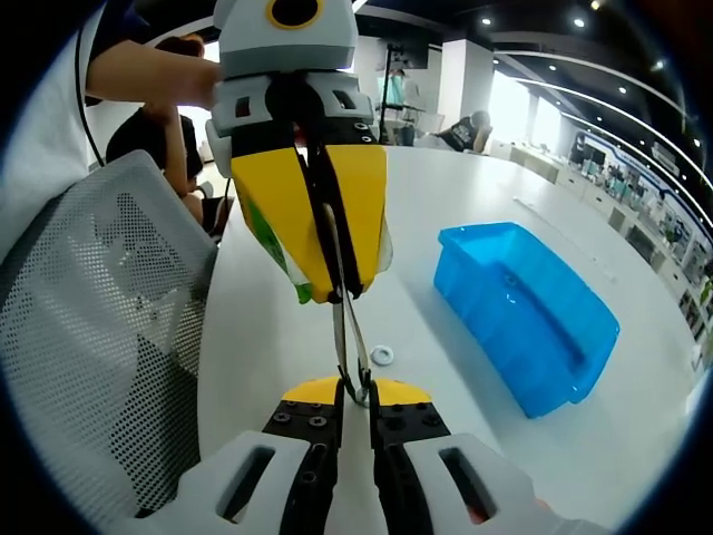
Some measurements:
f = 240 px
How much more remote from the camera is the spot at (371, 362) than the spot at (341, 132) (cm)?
roughly 6.9 centimeters

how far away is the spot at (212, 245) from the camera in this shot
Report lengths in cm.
roughly 23.9 centimeters

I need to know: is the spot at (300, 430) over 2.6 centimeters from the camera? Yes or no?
yes

